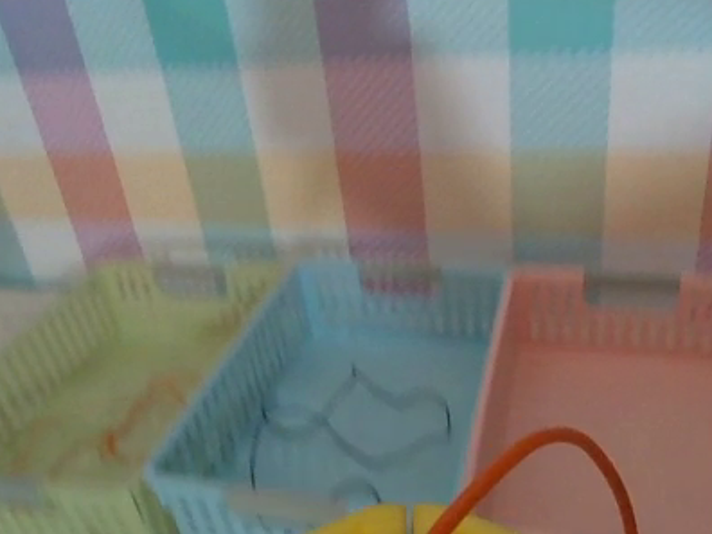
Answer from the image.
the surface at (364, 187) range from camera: 28.5 in
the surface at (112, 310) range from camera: 29.6 in
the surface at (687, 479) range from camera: 19.5 in
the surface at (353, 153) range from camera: 27.9 in
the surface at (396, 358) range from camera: 26.2 in
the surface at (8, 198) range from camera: 34.5 in
